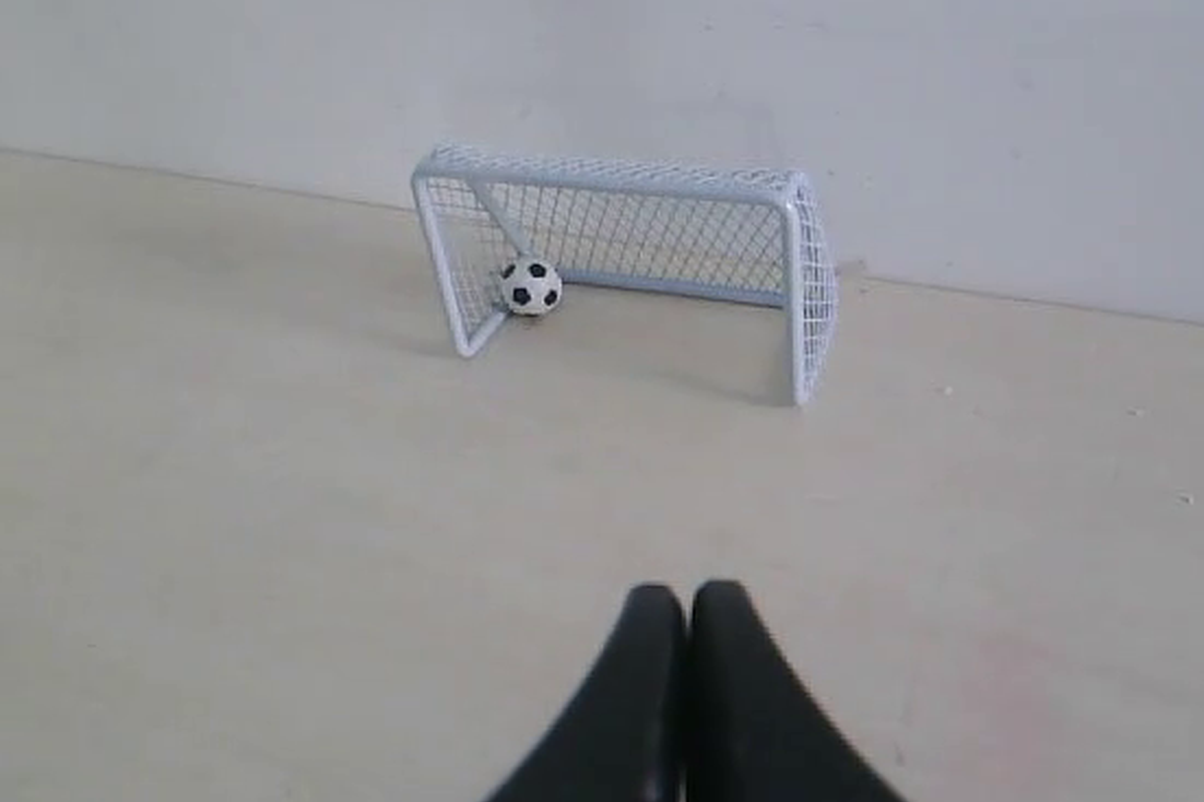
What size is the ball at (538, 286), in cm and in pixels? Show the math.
Physical size ≈ 3.4 cm
Edge pixels: (501, 286), (560, 286)
Size in pixels = 560 - 501 = 59 px
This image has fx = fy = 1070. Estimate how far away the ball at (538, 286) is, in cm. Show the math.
Depth = focal length · physical size / size in pixels = 1070 · 3.4 / 59 = 61.7 cm
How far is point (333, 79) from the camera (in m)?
0.708
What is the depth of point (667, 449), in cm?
54.4
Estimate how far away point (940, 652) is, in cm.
43.2
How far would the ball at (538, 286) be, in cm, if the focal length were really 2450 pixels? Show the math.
Depth = focal length · physical size / size in pixels = 2450 · 3.4 / 59 = 141.2 cm
